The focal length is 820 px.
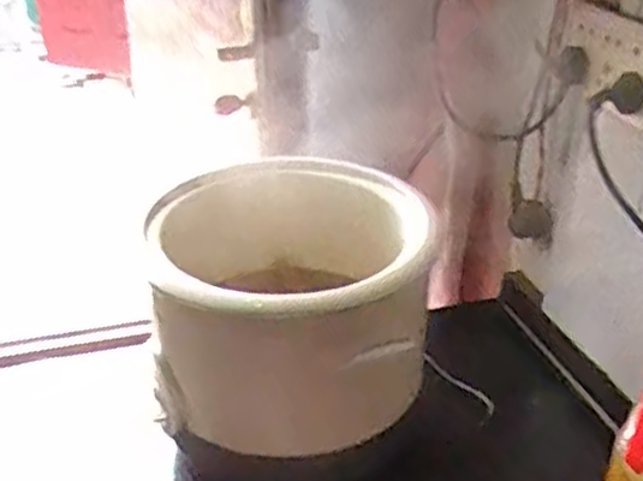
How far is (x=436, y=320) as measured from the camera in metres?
1.061

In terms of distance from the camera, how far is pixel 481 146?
1.082 meters

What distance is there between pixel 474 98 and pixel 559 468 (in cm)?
49.3

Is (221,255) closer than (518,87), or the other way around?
(221,255)

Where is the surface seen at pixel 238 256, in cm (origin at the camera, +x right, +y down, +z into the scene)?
(-8.6, 1.7, 85.1)

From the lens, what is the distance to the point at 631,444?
63.4 centimetres

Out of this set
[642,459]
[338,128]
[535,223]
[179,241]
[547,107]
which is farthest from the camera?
[338,128]

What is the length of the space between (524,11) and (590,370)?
44.7 cm

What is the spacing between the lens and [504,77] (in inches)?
40.45

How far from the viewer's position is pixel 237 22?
3.824 ft

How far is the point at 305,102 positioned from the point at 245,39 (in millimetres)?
189

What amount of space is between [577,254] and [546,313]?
85mm

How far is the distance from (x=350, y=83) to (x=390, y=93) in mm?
91

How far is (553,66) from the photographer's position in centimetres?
90.3

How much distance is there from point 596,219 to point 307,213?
1.143 ft

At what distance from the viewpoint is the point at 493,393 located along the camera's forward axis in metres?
1.035

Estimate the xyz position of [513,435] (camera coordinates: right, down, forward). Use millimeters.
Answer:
(246, 250, 1032)

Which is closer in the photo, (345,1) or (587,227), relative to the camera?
(587,227)

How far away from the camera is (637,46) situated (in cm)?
76.0

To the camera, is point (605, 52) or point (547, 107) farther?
point (547, 107)

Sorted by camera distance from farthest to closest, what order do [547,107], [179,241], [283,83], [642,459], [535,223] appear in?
[283,83], [535,223], [547,107], [179,241], [642,459]

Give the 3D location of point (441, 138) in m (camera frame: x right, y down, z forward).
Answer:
(0.163, -0.138, 1.106)

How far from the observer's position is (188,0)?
2.080 metres
